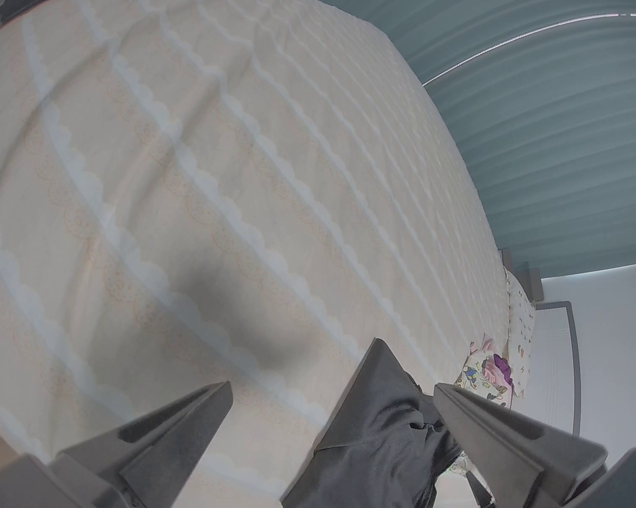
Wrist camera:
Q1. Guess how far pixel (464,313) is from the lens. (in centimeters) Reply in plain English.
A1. Looking through the camera, pixel (464,313) is about 46.4 centimeters away.

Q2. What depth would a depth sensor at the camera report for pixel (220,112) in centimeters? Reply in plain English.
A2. The camera depth at pixel (220,112) is 18.1 centimeters.

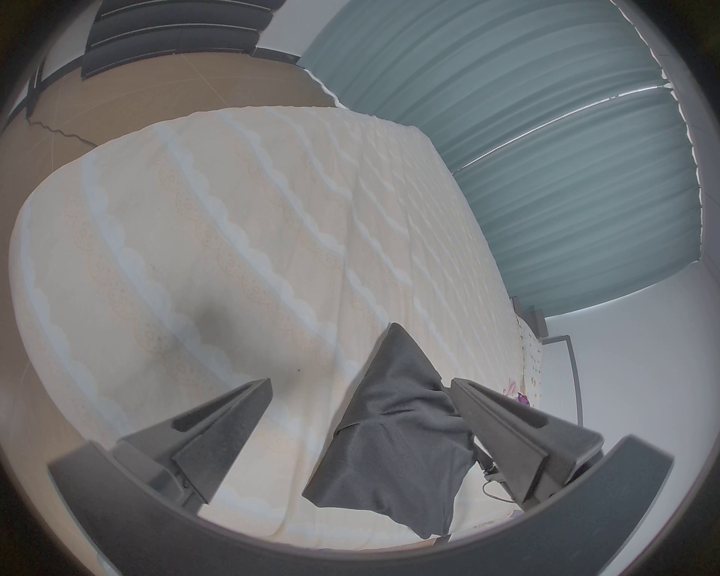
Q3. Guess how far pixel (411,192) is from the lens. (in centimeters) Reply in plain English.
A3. Looking through the camera, pixel (411,192) is about 41.5 centimeters away.

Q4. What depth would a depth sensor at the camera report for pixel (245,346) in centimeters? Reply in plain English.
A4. The camera depth at pixel (245,346) is 12.2 centimeters.

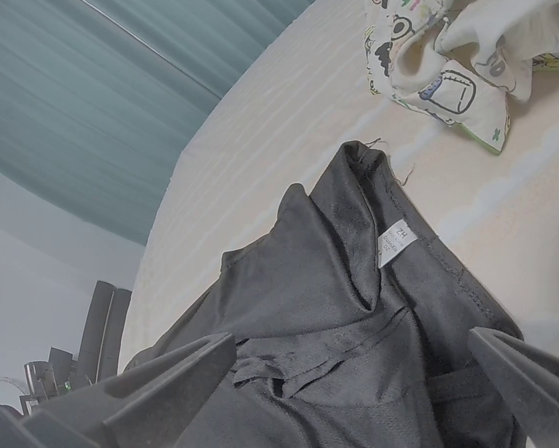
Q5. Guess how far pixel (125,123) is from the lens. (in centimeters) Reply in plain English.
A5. Looking through the camera, pixel (125,123) is about 162.5 centimeters away.

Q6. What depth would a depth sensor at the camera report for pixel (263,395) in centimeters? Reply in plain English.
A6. The camera depth at pixel (263,395) is 16.9 centimeters.

